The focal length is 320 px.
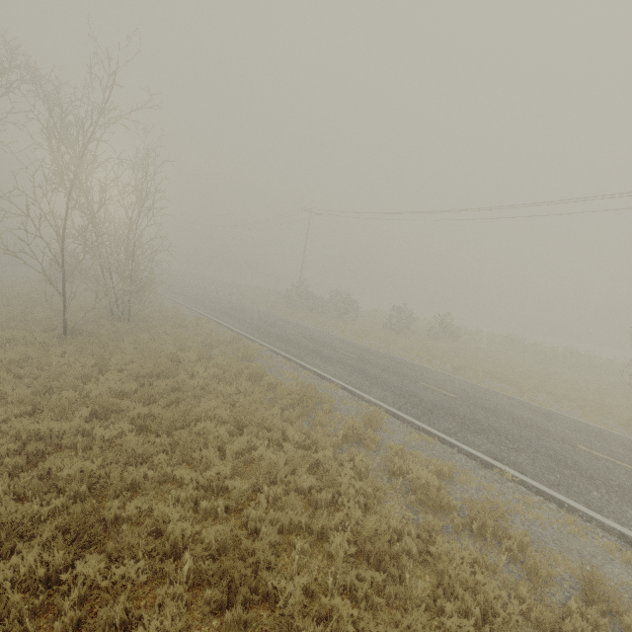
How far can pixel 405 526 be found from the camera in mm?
5965

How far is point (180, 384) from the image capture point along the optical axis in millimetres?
11312

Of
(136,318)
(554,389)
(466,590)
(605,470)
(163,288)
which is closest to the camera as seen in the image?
(466,590)

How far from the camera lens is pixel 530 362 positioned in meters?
22.4

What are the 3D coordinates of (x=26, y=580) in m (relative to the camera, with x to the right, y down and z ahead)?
(-4.09, 3.73, 4.46)

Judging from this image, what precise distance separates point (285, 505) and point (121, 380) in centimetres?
784

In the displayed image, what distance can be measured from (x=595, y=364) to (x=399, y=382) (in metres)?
18.9

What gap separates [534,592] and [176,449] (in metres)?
7.22

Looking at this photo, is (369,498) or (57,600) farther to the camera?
(369,498)

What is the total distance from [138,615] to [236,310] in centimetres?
2622

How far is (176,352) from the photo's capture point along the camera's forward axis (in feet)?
50.1

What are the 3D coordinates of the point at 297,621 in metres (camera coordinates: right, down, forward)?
(-0.23, 3.79, 3.92)

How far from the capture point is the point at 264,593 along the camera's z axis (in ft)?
15.0

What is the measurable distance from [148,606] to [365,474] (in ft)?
15.5

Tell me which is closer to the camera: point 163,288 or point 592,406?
point 592,406

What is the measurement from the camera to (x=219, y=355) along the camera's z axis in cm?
1438

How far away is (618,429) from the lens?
12.9 metres

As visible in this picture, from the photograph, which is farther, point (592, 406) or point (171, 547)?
point (592, 406)

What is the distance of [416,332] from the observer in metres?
30.5

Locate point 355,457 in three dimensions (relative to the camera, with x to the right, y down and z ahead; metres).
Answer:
(0.95, 3.46, 7.72)

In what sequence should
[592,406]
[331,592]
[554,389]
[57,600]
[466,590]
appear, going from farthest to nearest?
1. [554,389]
2. [592,406]
3. [466,590]
4. [331,592]
5. [57,600]

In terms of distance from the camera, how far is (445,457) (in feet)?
29.1

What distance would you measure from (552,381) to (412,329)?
14521 millimetres
